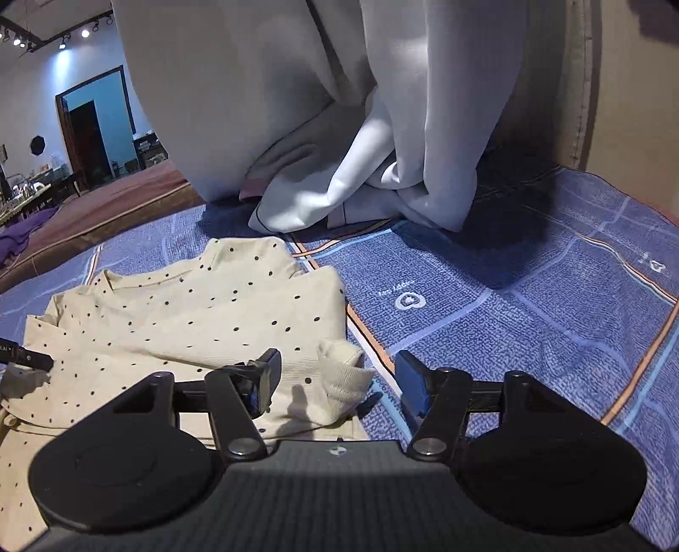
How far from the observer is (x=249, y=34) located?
0.739 ft

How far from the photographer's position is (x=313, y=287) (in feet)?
0.880

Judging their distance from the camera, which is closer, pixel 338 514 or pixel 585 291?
pixel 338 514

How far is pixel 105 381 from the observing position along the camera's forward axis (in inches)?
8.27

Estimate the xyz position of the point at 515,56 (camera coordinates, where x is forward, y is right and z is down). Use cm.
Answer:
(16.3, 13.0, -16.2)

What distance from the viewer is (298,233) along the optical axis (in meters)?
0.387

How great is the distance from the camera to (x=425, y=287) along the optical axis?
0.927 ft

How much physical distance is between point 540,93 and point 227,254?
0.686 m

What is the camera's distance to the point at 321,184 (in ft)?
1.148

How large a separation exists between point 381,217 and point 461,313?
17.2 centimetres

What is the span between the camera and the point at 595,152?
1.727 ft

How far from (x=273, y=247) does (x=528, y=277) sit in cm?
25.4

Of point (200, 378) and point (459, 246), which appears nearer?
point (200, 378)

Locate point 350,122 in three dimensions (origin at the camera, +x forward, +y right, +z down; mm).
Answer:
(390, 16, -207)

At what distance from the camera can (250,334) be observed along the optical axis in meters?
0.244

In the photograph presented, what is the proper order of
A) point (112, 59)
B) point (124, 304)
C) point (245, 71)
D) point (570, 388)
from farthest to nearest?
point (112, 59) > point (124, 304) > point (245, 71) > point (570, 388)

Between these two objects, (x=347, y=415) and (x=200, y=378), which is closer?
(x=347, y=415)

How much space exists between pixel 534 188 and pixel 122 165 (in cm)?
513.0

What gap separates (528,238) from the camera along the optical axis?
31.6cm

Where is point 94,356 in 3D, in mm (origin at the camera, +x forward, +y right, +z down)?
(238, -240, 78)

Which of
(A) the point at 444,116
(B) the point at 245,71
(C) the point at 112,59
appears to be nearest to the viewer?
(A) the point at 444,116

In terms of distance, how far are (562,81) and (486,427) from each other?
0.719 meters

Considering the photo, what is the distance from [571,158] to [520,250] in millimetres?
478
